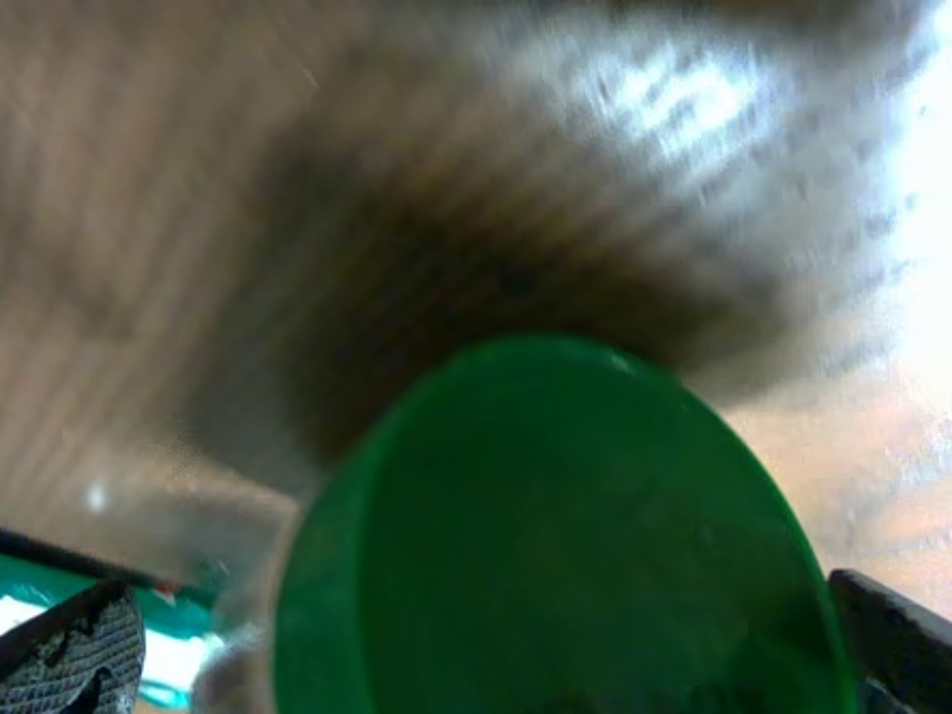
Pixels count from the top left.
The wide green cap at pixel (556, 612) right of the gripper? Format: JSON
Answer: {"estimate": true}
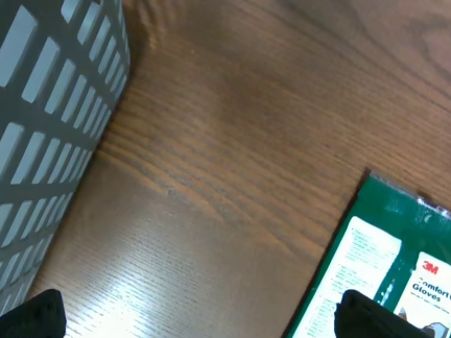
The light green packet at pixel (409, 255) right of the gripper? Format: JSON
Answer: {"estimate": true}
